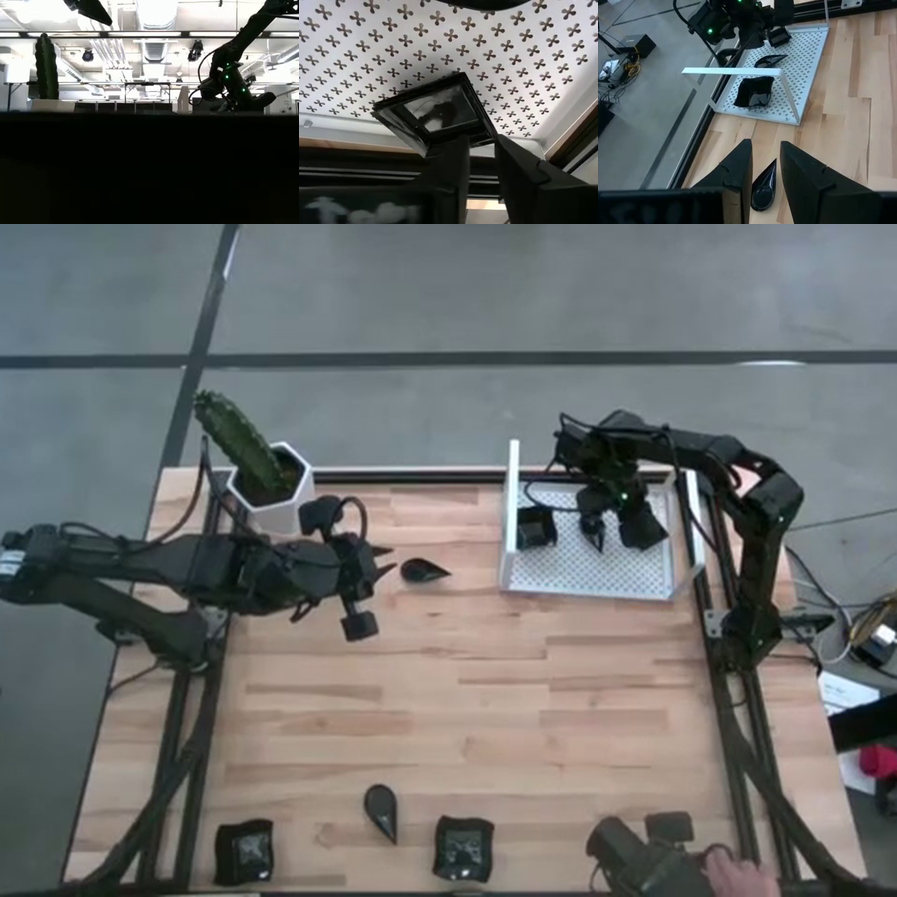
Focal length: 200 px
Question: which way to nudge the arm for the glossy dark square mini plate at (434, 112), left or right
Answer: left

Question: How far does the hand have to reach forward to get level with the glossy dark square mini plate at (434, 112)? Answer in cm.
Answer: 2.7 cm

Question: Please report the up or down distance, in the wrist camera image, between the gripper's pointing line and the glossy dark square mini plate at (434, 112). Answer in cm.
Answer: up: 0.9 cm

